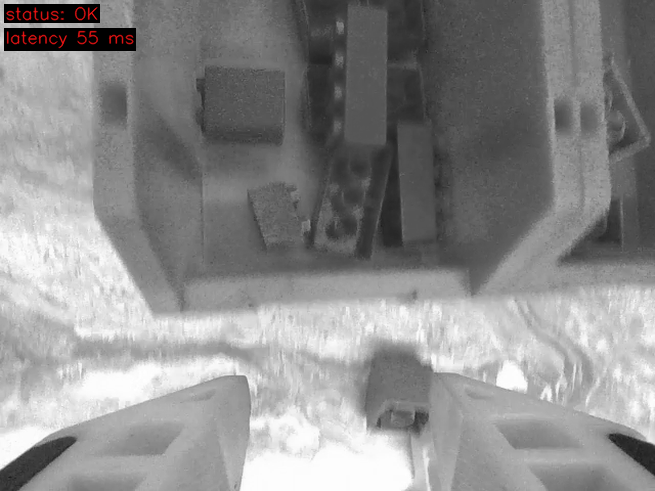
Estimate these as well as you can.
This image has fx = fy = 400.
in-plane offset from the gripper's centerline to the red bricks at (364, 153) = Right: 1.3 centimeters / up: 2.7 centimeters.
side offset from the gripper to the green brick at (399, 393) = Right: 3.3 centimeters.
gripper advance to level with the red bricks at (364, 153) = 13.1 centimeters.
